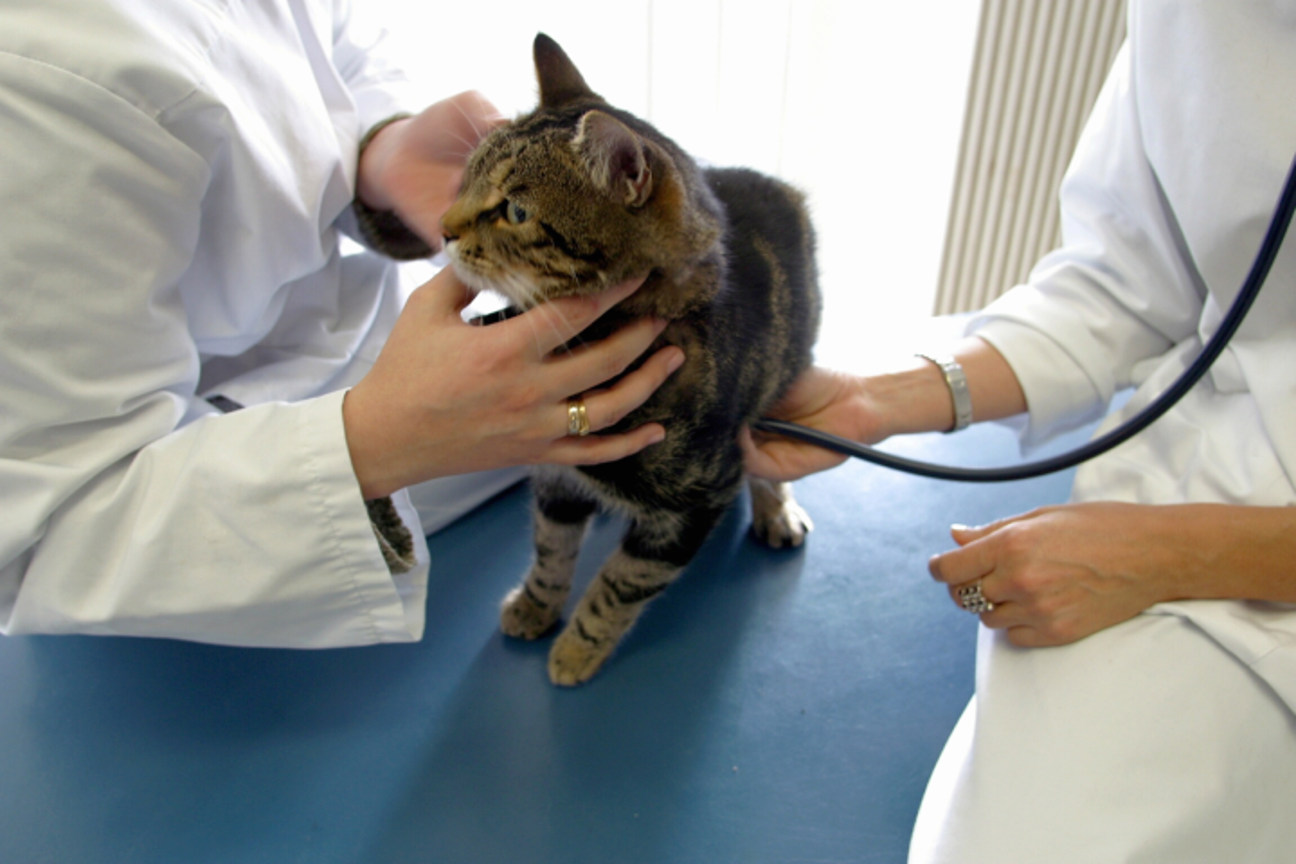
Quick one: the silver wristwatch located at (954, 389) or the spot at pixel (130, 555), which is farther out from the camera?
silver wristwatch located at (954, 389)
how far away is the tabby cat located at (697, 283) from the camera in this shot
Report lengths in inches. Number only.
19
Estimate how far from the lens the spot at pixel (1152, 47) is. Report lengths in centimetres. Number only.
52
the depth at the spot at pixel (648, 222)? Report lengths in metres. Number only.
0.44
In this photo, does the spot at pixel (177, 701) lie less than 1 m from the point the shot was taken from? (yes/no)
yes
